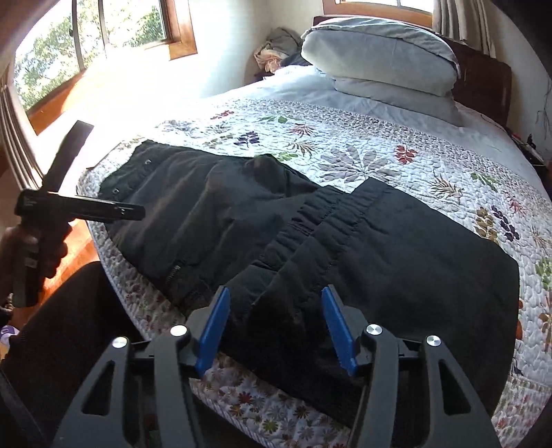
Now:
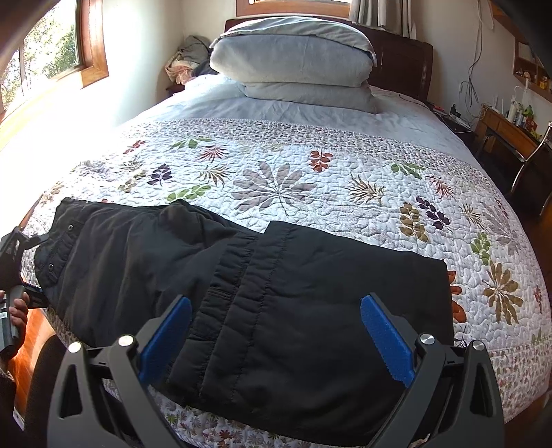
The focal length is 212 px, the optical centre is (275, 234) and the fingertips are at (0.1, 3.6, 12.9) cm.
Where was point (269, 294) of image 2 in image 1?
[352, 238]
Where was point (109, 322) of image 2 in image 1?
[167, 239]
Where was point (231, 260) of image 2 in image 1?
[318, 202]
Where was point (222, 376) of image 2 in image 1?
[275, 313]
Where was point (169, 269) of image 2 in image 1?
[247, 203]
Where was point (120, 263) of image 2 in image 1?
[196, 192]
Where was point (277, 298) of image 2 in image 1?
[359, 244]
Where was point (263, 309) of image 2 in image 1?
[344, 250]
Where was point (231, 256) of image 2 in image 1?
[319, 199]
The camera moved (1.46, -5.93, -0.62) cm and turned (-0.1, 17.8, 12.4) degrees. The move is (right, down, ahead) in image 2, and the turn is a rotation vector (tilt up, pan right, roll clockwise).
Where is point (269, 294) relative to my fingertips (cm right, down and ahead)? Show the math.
Same point in image 1: (352, 238)
Lens distortion: small
Corrected for the turn = (352, 238) rotated by (0.1, -17.8, -12.4) degrees = (283, 229)
Disparity in y = 229 − 294 = -65 px
Pixels from centre = 229 − 234 = -5 px
Depth = (focal length × move down − pixels from centre × move ahead) / disparity = (212 × (-5.93) − (-5) × (-0.62)) / (-65) = (-1257.16 − 3.1) / (-65) = -1260.26 / (-65) = 19.4 cm
Right of the camera ≈ -0.6 cm
Down from the camera ≈ 5.7 cm
Offset = (right, down, depth) − fingertips = (-0.6, 5.7, 19.4) − (0.1, 3.6, 12.9) = (-0.7, 2.1, 6.5) cm
Would the fingertips close on that exact spot? no
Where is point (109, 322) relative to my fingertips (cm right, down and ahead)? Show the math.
Same point in image 1: (167, 239)
Lens distortion: too large to triangulate
Depth by eye ≈ 17.2 cm
Right of the camera ≈ -19.1 cm
Down from the camera ≈ 10.1 cm
Offset = (right, down, depth) − fingertips = (-19.1, 10.1, 17.2) − (0.1, 3.6, 12.9) = (-19.2, 6.5, 4.3) cm
Would the fingertips close on that exact spot? no
